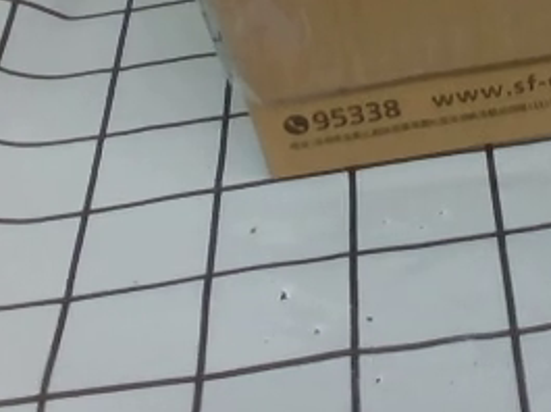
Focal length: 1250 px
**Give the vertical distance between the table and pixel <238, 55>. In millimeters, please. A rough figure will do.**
59

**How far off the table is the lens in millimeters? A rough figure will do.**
304

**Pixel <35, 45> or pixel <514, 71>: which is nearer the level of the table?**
pixel <35, 45>

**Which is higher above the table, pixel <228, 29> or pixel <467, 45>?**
pixel <228, 29>

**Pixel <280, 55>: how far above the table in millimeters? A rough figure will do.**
57

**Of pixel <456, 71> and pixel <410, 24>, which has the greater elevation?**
pixel <410, 24>

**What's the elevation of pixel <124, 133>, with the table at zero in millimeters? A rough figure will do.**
0

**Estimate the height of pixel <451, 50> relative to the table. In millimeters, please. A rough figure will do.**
48

